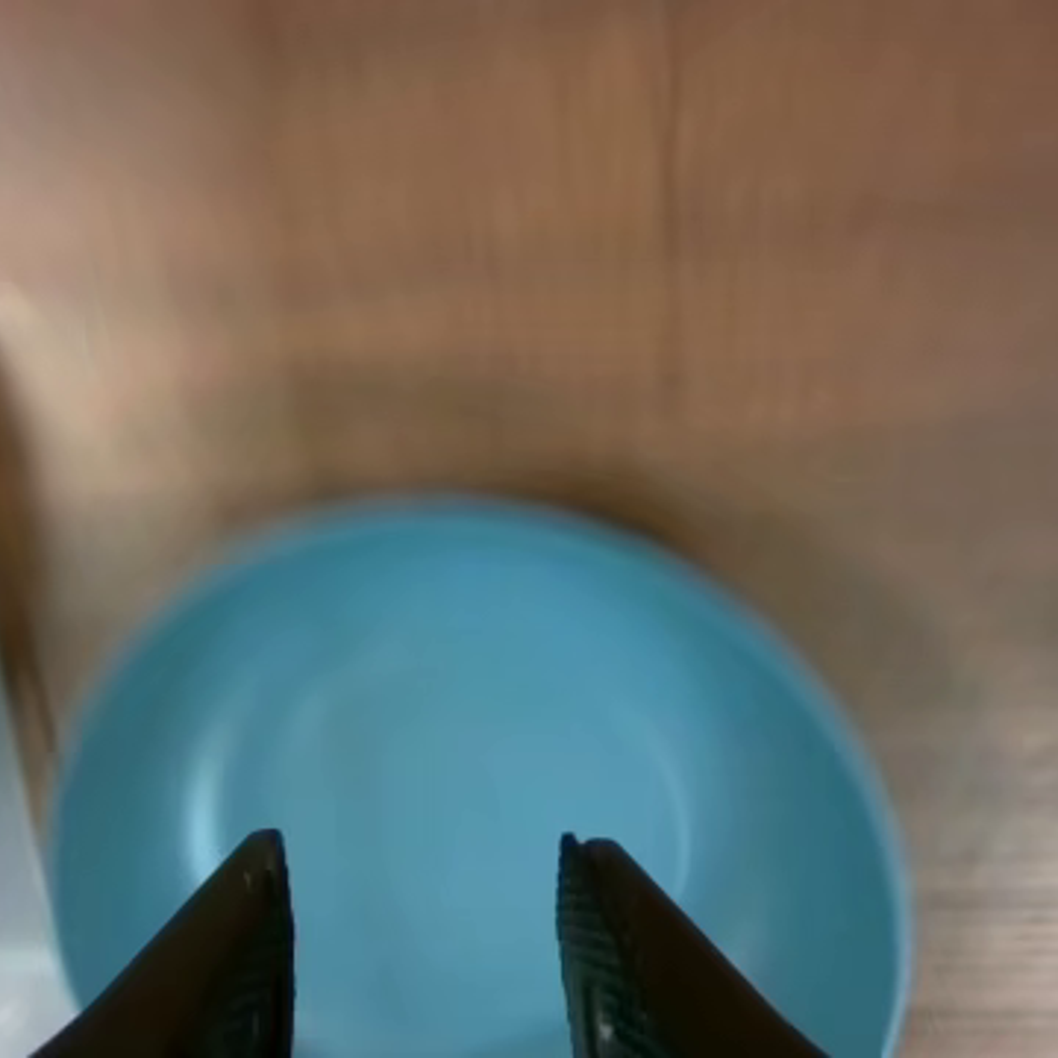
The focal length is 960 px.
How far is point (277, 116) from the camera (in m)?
0.25
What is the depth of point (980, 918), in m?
0.25
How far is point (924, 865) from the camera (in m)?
0.25
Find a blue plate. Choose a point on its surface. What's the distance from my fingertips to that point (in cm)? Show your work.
Where the fingertips would meet: pixel (447, 875), depth ≈ 9.5 cm
Blue plate: pixel (454, 680), depth ≈ 26.1 cm
Ahead = object depth − fingertip depth = 26.1 − 9.5 = 16.6 cm
Right of the fingertips ≈ 0.1 cm
Down from the fingertips ≈ 0.7 cm
Total distance = √(ahead² + right² + down²) = √(16.6² + 0.1² + 0.7²) = 16.6 cm
